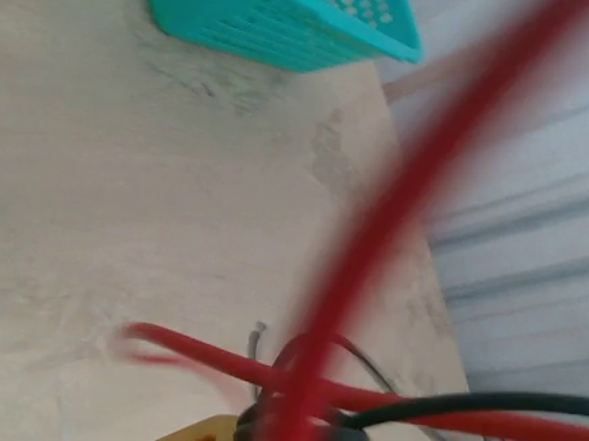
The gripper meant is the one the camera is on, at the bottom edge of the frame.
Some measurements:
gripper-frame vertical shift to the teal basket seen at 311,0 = 65 mm up
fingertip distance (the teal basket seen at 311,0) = 270 mm
